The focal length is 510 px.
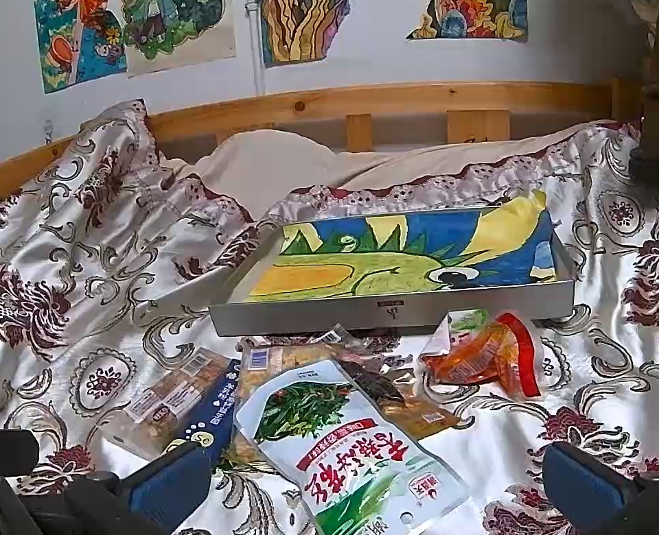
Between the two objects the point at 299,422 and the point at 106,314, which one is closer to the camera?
the point at 299,422

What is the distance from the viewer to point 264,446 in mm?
339

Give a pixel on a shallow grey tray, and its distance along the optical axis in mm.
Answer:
(392, 319), 468 mm

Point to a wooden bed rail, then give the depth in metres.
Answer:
(383, 99), 0.936 metres

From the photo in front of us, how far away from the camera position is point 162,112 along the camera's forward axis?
1.063 metres

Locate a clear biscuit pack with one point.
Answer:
(171,393)

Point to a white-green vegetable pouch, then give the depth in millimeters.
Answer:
(355, 453), 307 millimeters

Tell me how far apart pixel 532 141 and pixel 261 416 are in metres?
0.725

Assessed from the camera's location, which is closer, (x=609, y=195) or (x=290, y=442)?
(x=290, y=442)

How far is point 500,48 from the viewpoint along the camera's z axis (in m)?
0.916

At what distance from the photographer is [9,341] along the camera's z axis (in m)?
0.440

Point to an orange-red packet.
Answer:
(483, 359)

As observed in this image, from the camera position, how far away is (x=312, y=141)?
944 millimetres

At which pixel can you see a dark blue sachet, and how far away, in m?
(211, 405), 0.392 m

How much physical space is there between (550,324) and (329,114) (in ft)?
2.144

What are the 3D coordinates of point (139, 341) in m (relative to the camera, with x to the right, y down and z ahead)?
(-0.197, 0.072, 0.500)

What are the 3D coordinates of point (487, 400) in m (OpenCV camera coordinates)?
(0.119, 0.099, 0.364)

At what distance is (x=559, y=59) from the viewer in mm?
898

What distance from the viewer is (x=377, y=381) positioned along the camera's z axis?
1.304 ft

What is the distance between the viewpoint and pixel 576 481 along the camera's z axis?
0.098 metres

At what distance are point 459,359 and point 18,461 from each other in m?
0.321

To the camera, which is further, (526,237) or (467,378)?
(526,237)

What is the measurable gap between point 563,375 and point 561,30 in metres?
0.797
